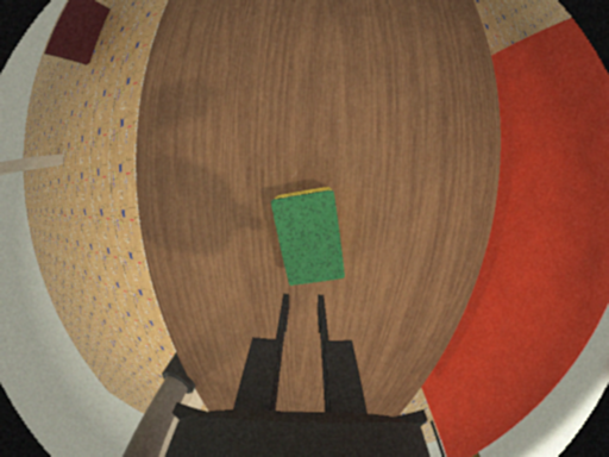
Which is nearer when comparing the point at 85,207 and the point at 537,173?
the point at 537,173

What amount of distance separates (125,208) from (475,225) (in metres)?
1.66

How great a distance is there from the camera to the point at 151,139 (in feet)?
0.75

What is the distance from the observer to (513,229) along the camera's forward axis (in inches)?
13.62

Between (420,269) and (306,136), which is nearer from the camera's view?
(306,136)

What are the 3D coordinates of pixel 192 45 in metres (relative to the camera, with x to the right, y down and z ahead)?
(-0.158, -0.256, 0.188)

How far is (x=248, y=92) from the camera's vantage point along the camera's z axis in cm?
21.0

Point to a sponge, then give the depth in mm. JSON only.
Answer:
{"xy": [309, 236], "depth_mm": 211}

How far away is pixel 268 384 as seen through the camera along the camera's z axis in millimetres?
66

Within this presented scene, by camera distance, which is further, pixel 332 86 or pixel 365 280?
pixel 365 280

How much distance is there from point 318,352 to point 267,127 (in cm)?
33.8

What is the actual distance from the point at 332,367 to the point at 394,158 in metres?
0.22

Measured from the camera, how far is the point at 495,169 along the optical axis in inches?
8.43

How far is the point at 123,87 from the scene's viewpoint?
32.43 inches

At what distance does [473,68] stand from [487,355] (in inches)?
25.97

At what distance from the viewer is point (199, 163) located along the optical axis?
23.6 centimetres

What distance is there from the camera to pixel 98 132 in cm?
90.7

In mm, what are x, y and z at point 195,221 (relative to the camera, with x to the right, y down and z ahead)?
(-145, -9, 256)
